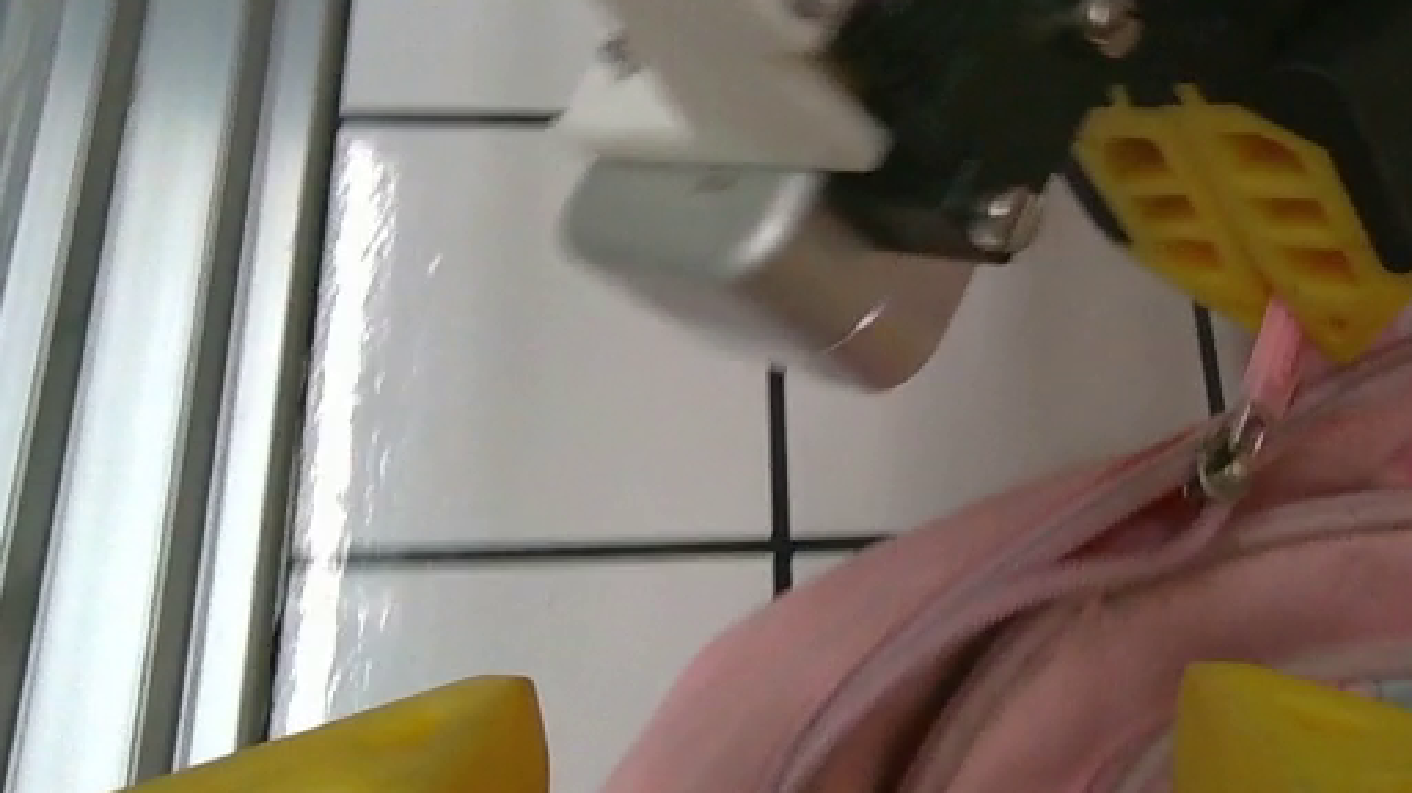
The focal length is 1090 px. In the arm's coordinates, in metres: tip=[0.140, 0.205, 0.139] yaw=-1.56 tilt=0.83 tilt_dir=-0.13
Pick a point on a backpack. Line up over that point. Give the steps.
Backpack: pixel (901, 777)
Spot straight below the gripper: (787, 734)
Error right in the picture ≈ 0.020 m
Error up in the picture ≈ -0.007 m
Picture right, in the arm's axes = (cos(yaw), sin(yaw)) = (cos(-1.56), sin(-1.56)) = (0.011, -1.000)
Picture up, in the arm's axes = (-sin(yaw), cos(yaw)) = (1.000, 0.011)
Move = error right × picture right + error up × picture up = 0.020 × (0.011, -1.000) + (-0.007) × (1.000, 0.011) = (-0.007, -0.020) m
Target = tip + move = (0.140, 0.205) + (-0.007, -0.020) = (0.133, 0.185) m
Distance to move = √((-0.007)² + (-0.020)²) = 0.021 m
Lined up to begin with (within 0.02 m)? 0.021 ≥ 0.02, so no
